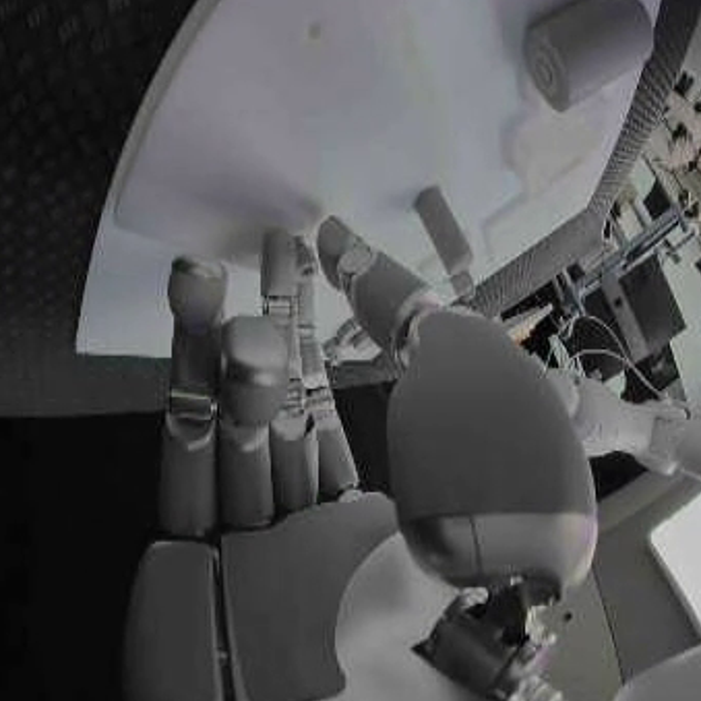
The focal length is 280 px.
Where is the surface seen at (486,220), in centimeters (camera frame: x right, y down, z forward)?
(11.6, -8.9, 20.8)

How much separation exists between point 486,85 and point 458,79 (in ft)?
0.06

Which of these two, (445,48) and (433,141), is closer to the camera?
(445,48)

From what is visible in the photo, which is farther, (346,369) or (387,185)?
(346,369)

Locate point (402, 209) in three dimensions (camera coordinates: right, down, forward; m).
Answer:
(0.030, -0.066, 0.152)

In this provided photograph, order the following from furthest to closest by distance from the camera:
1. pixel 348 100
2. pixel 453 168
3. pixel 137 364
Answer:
pixel 137 364
pixel 453 168
pixel 348 100

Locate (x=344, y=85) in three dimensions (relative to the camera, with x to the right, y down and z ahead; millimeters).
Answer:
(-3, -72, 77)

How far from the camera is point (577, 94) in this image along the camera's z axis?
2.72 inches

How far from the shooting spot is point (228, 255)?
123 mm

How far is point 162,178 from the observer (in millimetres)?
75

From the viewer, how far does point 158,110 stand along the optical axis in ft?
0.19

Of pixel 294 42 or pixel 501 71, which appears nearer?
pixel 294 42

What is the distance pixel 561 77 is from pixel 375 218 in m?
0.11

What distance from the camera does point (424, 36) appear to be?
0.234 ft

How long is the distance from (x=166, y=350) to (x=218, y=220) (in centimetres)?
11.5

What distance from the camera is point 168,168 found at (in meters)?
0.07

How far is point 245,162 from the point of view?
3.37 inches

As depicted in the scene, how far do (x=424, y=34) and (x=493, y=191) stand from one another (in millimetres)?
131

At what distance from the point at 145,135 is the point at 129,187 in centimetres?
1.7

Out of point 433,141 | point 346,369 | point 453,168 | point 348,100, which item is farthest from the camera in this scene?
point 346,369

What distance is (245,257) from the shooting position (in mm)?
129

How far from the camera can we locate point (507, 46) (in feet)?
0.26

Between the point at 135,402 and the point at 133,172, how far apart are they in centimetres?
23.1
